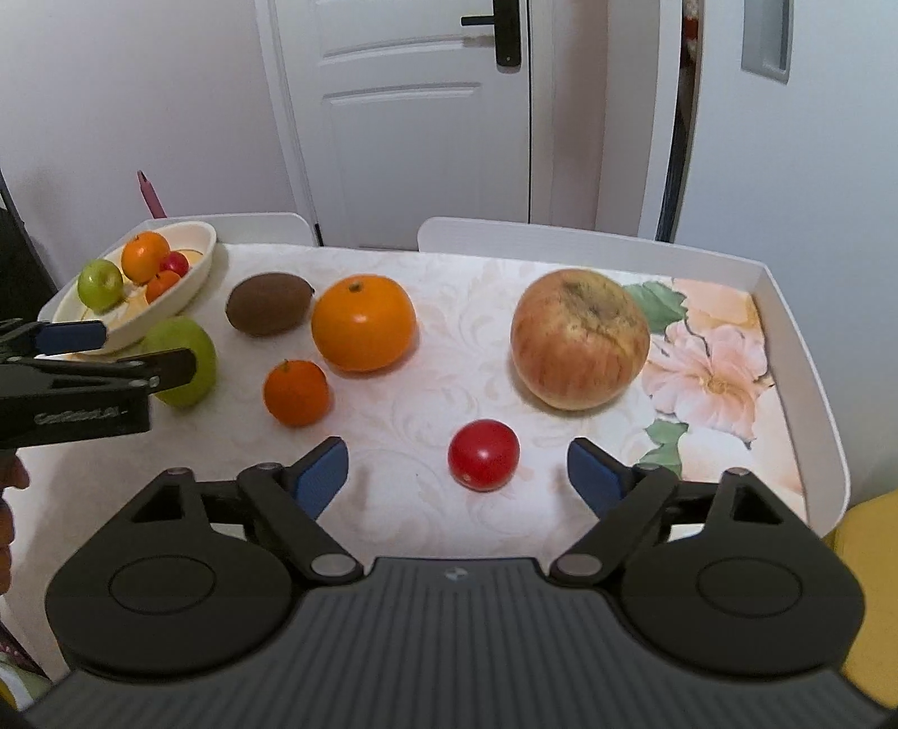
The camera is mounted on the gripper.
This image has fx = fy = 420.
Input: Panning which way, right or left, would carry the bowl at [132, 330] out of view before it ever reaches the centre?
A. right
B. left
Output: A.
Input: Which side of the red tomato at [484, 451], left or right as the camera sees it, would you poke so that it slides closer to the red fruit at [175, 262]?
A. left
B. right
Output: B.
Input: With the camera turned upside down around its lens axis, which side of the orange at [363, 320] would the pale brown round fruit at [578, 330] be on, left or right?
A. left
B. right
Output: A.
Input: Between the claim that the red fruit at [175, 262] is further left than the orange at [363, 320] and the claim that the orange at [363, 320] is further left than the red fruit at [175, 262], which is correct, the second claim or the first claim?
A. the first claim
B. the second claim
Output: A.
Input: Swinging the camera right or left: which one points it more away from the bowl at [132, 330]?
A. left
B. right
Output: B.
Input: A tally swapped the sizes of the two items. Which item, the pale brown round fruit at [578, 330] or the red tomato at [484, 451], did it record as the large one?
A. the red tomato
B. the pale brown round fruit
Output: A.
